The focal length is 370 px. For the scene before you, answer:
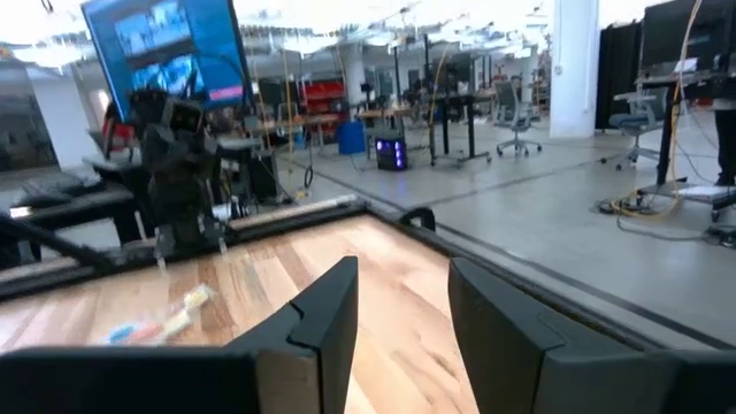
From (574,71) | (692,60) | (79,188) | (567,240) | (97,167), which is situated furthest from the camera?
(574,71)

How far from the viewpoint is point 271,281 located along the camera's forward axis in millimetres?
570

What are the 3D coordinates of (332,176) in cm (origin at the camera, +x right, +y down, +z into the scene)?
(-49.8, -44.1, 526.1)

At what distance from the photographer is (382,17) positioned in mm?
5632

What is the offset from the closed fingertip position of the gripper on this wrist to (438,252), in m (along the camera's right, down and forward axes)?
(0.104, 0.054, 0.499)

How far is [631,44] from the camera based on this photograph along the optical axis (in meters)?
5.054

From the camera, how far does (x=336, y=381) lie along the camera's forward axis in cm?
7.5

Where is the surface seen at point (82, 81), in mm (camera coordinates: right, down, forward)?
(-3789, -1679, 4887)

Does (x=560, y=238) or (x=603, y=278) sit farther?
(x=560, y=238)

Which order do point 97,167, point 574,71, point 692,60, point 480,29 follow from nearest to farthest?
point 97,167, point 692,60, point 574,71, point 480,29

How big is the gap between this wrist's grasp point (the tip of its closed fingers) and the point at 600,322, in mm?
359

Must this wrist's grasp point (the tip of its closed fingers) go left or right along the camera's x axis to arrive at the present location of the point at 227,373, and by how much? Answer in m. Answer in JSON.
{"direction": "left", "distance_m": 0.024}

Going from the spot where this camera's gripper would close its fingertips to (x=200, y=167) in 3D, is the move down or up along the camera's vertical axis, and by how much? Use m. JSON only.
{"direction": "up", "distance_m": 0.079}

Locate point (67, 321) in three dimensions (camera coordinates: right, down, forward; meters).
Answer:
(-0.417, 0.157, 0.511)

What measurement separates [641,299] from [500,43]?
490.9 centimetres

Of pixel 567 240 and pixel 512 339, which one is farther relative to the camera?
pixel 567 240

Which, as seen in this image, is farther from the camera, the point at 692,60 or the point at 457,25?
the point at 457,25

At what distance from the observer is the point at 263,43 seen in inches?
210.57

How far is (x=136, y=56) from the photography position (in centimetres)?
124.9

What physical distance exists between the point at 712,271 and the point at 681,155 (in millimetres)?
2446

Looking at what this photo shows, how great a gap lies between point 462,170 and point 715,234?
2.753m

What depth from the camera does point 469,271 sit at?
9.2cm

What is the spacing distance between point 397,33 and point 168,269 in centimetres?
580.5

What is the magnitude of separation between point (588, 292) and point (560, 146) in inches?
169.10

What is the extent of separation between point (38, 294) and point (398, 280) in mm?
587

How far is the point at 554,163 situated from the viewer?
480.9 centimetres

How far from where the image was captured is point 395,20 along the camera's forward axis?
5.639 m
